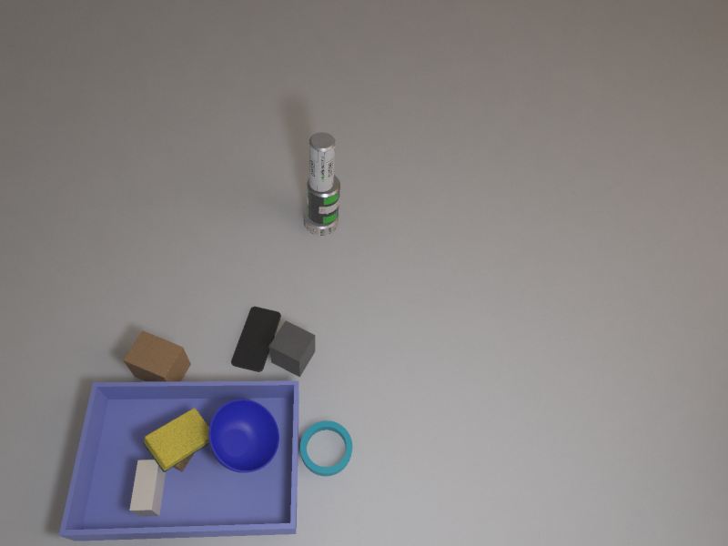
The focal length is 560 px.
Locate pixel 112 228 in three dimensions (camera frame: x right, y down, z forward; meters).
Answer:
(-0.587, -0.103, 1.313)

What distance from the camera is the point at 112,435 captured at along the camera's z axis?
1067 mm

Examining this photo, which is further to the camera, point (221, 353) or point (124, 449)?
point (221, 353)

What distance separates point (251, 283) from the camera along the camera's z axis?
1.268 m

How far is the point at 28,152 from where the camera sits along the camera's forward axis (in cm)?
141.1

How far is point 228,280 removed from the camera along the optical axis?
1.266 m

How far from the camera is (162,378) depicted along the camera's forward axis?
1.056 metres

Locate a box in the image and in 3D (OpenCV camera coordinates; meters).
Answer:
[147, 489], at (-0.370, 0.370, 0.963)

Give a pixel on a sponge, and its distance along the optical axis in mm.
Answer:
[177,439], 999 mm

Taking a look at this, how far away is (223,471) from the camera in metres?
1.049

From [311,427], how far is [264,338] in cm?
21.9

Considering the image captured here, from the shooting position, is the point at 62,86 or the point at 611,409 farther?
the point at 62,86

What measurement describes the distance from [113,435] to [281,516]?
0.356 meters

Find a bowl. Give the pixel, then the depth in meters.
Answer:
(243, 436), 1.066 meters

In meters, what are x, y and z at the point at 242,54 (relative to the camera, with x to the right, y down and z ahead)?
(-0.361, -0.651, 1.672)

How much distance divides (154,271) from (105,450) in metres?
0.397

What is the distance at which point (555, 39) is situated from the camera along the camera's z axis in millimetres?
1836

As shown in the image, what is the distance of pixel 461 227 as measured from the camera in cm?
139.9

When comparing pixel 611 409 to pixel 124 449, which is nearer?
pixel 124 449

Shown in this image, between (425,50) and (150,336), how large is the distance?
1.212 m
